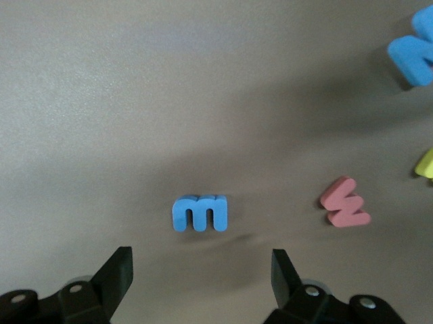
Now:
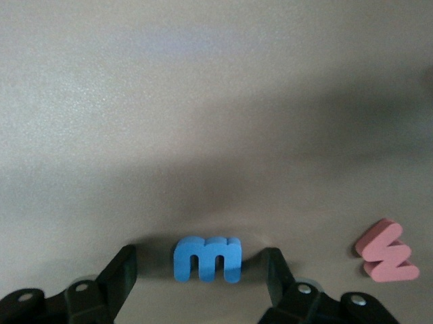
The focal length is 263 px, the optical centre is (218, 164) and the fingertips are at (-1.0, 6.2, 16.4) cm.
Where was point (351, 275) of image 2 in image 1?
[318, 223]
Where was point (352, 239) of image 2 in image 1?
[316, 193]
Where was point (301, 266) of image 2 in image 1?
[277, 217]
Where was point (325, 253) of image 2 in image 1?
[296, 206]
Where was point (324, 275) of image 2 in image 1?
[296, 225]
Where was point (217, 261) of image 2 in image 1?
[207, 213]
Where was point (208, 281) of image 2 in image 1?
[201, 230]
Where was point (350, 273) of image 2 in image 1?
[317, 222]
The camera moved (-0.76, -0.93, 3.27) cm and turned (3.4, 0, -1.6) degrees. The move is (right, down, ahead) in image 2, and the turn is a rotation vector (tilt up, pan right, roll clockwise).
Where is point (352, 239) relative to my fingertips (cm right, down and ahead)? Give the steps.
Match in image 1: (316, 193)
Lens distortion: small
With the camera's turn undone = (316, 193) rotated by (-3.4, 0, 1.6) degrees = (316, 212)
Parallax in x = 316 - 352 = -36 px
Pixels from centre = 316 - 218 = 98 px
Depth = (focal length * move right - pixels from centre * move ahead) / parallax = (263 * (-0.76) - 98 * 3.27) / (-36) = (-199.88 - 320.46) / (-36) = -520.34 / (-36) = 14.5 cm
Right of the camera = (x - centre x) * depth / focal length = (352 - 218) * 14.5 / 263 = 7.4 cm
Down from the camera = (y - centre y) * depth / focal length = (239 - 164) * 14.5 / 263 = 4.1 cm
From the fingertips = (right, down, depth) - fingertips = (7.4, 4.1, 14.5) - (-1.0, 6.2, 16.4) = (8.4, -2.1, -1.9) cm
Between the fingers? no
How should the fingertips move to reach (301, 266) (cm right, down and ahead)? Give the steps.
Match in image 1: (277, 217)
Lens distortion: small
With the camera's turn undone = (277, 217) rotated by (-3.4, 0, 1.6) degrees = (276, 235)
Parallax in y = 235 - 266 = -31 px
Pixels from centre = 235 - 164 = 71 px
Depth = (focal length * move down - pixels from centre * move ahead) / parallax = (263 * (-0.93) - 71 * 3.27) / (-31) = (-244.59 - 232.17) / (-31) = -476.76 / (-31) = 15.4 cm
Right of the camera = (x - centre x) * depth / focal length = (301 - 218) * 15.4 / 263 = 4.9 cm
Down from the camera = (y - centre y) * depth / focal length = (266 - 164) * 15.4 / 263 = 6.0 cm
From the fingertips = (right, down, depth) - fingertips = (4.9, 6.0, 15.4) - (-1.0, 6.2, 16.4) = (5.9, -0.2, -1.0) cm
Between the fingers? no
